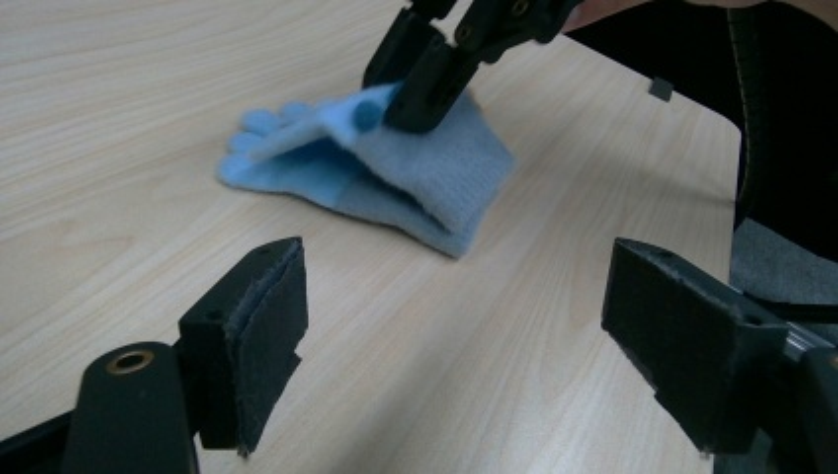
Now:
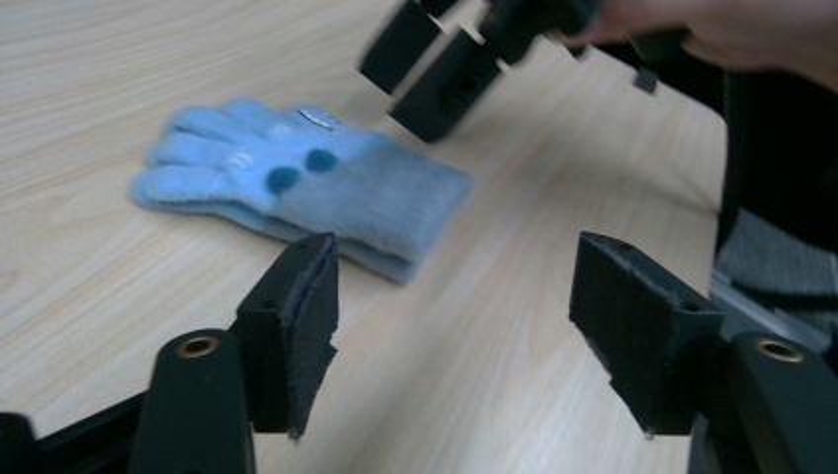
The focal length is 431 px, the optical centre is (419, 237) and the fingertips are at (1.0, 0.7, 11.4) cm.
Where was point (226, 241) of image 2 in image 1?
[301, 217]
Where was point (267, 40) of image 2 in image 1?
[314, 49]
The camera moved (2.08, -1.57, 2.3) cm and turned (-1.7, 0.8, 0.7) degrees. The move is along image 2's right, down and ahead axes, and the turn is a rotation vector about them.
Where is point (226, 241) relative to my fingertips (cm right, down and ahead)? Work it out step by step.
Same point in image 1: (301, 217)
Lens distortion: small
With the camera's turn undone = (301, 217) rotated by (1.7, -0.8, -0.7) degrees = (294, 206)
Disparity in x = 294 - 226 = 68 px
Pixels from centre = 294 - 419 = -125 px
Depth = (focal length * move right - pixels from centre * move ahead) / disparity = (431 * 2.08 - (-125) * 2.3) / 68 = (896.48 - (-287.5)) / 68 = 1183.98 / 68 = 17.4 cm
Right of the camera = (x - centre x) * depth / focal length = (226 - 419) * 17.4 / 431 = -7.8 cm
Down from the camera = (y - centre y) * depth / focal length = (241 - 237) * 17.4 / 431 = 0.2 cm
From the fingertips = (right, down, depth) - fingertips = (-7.8, 0.2, 17.4) - (1.0, 0.7, 11.4) = (-8.8, -0.5, 6.0) cm
Would the fingertips close on that exact spot? no
